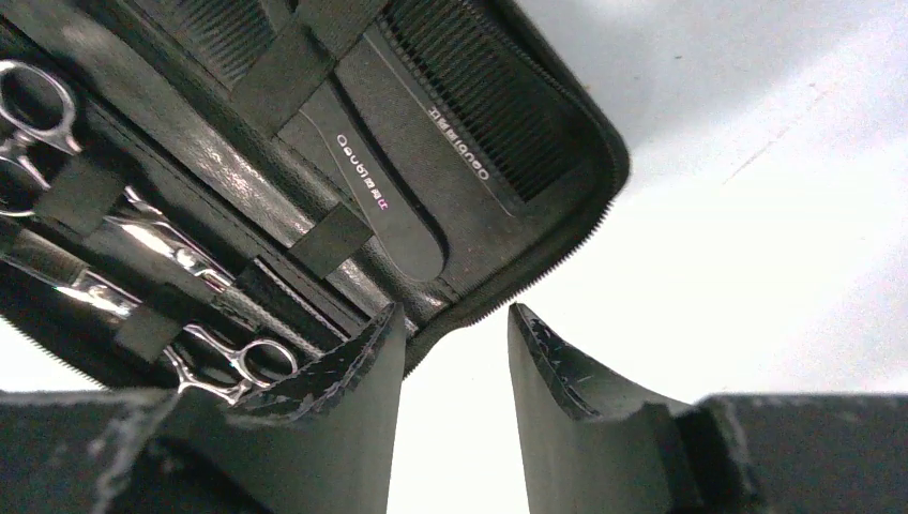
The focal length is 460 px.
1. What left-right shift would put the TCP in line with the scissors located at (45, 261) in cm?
Left 15.5 cm
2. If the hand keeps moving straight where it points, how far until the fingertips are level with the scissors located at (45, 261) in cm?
2.7 cm
